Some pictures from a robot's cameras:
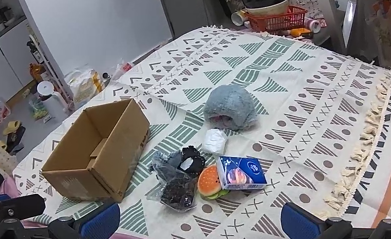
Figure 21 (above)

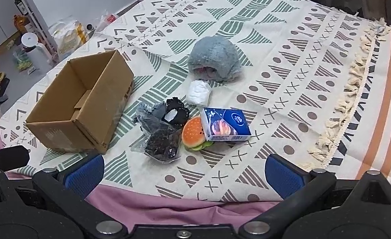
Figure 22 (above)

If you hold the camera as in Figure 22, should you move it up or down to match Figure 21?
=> up
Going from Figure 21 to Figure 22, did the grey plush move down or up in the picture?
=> up
